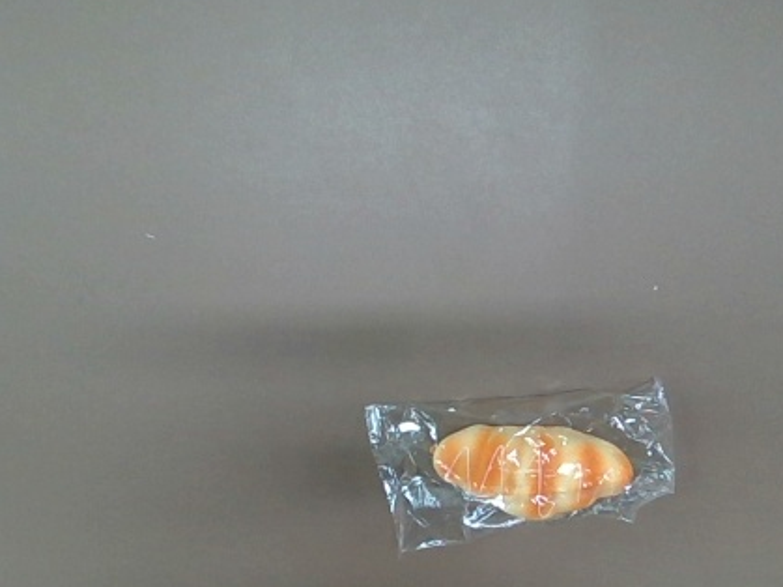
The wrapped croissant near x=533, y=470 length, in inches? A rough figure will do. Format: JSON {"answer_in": 8}
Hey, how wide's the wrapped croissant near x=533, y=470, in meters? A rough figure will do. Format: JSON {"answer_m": 0.08}
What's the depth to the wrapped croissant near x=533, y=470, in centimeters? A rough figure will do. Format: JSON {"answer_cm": 47}
